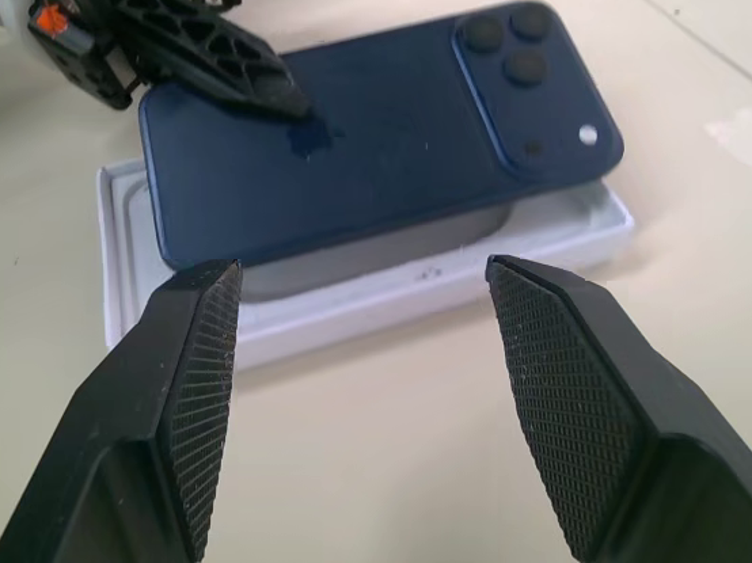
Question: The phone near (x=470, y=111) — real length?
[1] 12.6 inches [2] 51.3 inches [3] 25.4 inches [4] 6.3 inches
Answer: [4] 6.3 inches

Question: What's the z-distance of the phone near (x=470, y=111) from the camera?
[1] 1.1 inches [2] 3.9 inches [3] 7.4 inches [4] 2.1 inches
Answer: [3] 7.4 inches

